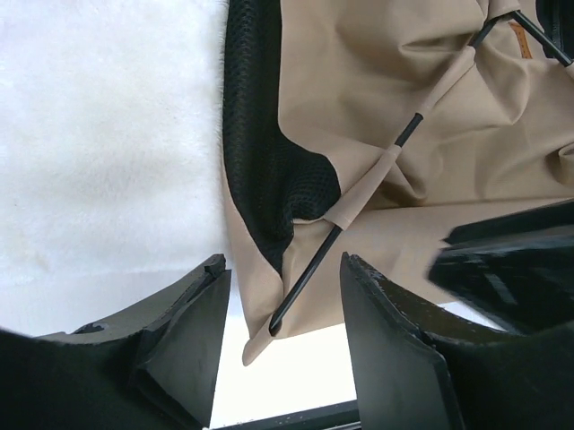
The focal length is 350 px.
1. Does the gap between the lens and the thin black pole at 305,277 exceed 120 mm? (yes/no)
yes
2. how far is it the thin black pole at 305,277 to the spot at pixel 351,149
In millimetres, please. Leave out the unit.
96
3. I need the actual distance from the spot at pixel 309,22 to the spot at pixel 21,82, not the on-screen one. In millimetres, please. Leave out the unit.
184
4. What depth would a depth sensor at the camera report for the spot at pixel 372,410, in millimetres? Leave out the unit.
96
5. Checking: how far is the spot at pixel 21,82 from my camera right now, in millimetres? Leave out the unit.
182
